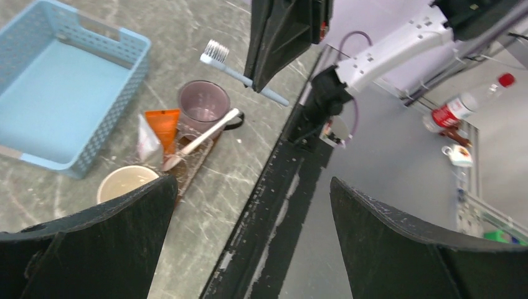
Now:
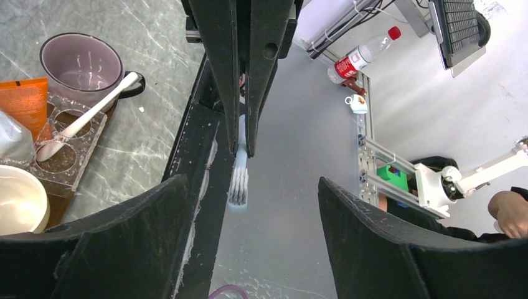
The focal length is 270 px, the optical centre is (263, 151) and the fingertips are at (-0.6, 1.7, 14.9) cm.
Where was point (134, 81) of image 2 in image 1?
[235, 115]
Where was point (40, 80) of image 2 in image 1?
[175, 111]
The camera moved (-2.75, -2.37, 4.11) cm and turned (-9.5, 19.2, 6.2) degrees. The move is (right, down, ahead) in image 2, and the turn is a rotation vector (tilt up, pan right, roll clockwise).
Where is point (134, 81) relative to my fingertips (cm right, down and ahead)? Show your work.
In image 1: (235, 115)
Lens distortion: small, but there's too little parallax to triangulate reliably
Estimated depth ~ 31.4 cm
Right of the camera ~ -15.2 cm
Down from the camera ~ -8.2 cm
From the fingertips = (right, down, depth) - fingertips = (-15.2, -8.2, 31.4) - (-0.6, 1.7, 14.9) = (-14.6, -9.9, 16.5) cm
Would closing now pinch that exact spot? no
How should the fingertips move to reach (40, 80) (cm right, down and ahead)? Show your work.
In image 1: (175, 111)
Lens distortion: small
Without the rotation = (175, 111) rotated by (9.5, -19.2, -6.2) degrees = (43, 68)
Disparity in y = 68 - 80 = -12 px
Pixels from centre = 68 - 151 = -83 px
Depth = (focal length * move down - pixels from centre * move ahead) / disparity = (270 * (-2.37) - (-83) * 4.11) / (-12) = (-639.9 - (-341.13)) / (-12) = -298.77 / (-12) = 24.9 cm
Right of the camera ~ -20.9 cm
Down from the camera ~ -6.6 cm
From the fingertips = (right, down, depth) - fingertips = (-20.9, -6.6, 24.9) - (-0.6, 1.7, 14.9) = (-20.3, -8.3, 10.0) cm
Would closing now pinch that exact spot? no
